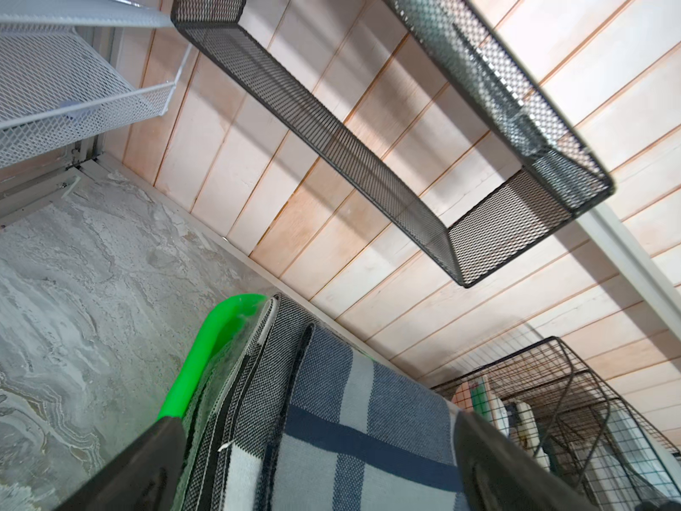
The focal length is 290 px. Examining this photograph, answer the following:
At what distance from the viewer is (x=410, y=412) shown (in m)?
0.310

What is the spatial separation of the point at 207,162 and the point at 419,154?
298 mm

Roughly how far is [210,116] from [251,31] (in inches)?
4.38

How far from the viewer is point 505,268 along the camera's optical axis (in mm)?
452

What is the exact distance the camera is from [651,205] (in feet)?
1.249

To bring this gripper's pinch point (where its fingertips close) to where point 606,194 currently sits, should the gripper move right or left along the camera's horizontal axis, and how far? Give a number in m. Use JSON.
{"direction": "right", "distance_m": 0.203}

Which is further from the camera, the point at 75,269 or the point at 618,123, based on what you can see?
the point at 618,123

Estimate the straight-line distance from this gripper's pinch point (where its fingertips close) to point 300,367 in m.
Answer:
0.171

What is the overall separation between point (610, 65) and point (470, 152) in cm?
14.0

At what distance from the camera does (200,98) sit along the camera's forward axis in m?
0.363

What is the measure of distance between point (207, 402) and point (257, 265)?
259 millimetres

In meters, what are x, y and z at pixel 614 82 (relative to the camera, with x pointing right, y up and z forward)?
(0.283, 0.168, 0.321)

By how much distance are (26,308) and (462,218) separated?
0.471m

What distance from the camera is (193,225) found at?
42.5 centimetres

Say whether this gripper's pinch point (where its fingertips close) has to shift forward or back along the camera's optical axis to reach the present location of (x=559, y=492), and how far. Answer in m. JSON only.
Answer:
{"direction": "back", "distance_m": 0.031}

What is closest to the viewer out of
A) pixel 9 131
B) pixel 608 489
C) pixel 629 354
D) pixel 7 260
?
pixel 9 131

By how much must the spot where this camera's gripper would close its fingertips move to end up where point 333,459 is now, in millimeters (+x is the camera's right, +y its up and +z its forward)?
(0, -120, 161)

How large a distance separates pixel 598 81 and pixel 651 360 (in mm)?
452

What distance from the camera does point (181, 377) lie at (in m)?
0.223

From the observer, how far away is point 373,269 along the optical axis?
18.90 inches

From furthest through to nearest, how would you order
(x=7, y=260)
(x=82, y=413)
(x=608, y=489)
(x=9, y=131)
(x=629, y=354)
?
(x=629, y=354), (x=608, y=489), (x=7, y=260), (x=82, y=413), (x=9, y=131)

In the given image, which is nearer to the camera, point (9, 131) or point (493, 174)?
point (9, 131)

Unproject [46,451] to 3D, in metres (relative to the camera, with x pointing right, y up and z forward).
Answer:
(-0.238, -0.149, 0.212)

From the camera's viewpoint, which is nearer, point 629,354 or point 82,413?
point 82,413

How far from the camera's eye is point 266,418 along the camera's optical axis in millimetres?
232

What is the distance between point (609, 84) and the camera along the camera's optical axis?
1.056 ft

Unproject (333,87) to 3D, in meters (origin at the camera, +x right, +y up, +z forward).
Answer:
(-0.010, 0.187, 0.343)
